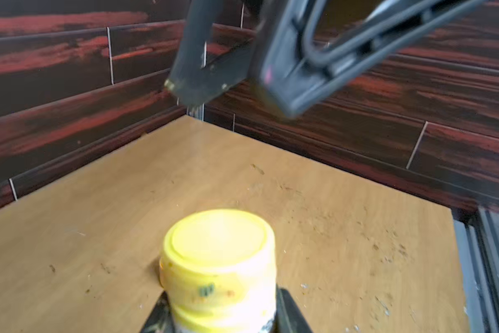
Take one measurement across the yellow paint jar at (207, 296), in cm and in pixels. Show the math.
True size ≈ 2.9 cm
Endpoints: (168, 296), (275, 296)
Size in the image = 275 − 168 = 107 px
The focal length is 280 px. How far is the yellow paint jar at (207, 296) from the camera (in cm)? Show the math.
Distance from the camera = focal length × true size / size in the image = 280 × 2.9 / 107 = 7.6 cm
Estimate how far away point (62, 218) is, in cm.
46.8
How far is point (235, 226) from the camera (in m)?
0.083
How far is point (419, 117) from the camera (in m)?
0.576
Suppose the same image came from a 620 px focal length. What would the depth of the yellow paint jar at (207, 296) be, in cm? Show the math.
Distance from the camera = focal length × true size / size in the image = 620 × 2.9 / 107 = 16.8 cm
